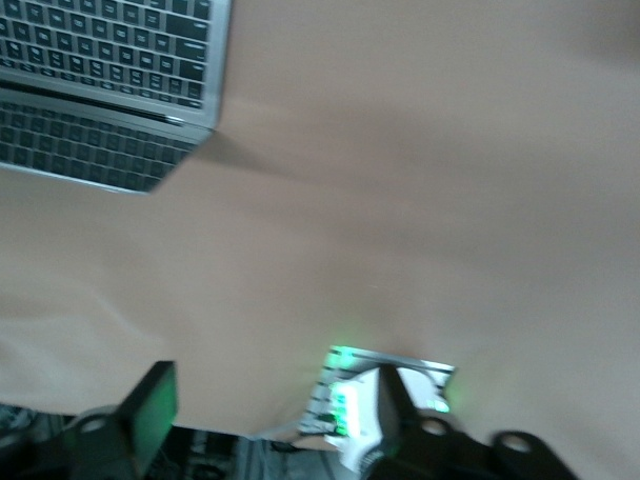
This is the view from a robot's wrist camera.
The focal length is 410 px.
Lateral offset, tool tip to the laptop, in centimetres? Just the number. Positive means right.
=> -19.1
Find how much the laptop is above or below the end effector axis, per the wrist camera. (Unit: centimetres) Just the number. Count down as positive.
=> -18.7
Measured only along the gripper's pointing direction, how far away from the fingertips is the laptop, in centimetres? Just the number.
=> 25.5
